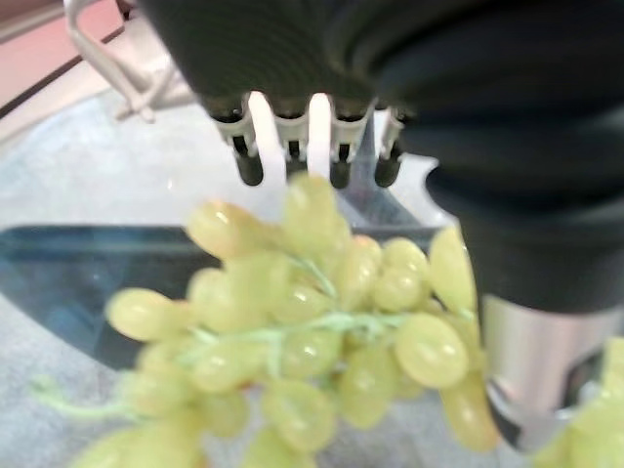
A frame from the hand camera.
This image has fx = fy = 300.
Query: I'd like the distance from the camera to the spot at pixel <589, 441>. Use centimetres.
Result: ~8.0 cm
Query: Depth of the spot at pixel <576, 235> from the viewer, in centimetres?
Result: ~4.8 cm
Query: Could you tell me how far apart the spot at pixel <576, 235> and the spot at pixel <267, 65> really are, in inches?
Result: ~2.7 in
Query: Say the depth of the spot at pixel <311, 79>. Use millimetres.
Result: ~73 mm
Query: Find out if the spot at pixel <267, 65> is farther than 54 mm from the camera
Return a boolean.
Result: true
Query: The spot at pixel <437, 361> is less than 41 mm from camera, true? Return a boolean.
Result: false
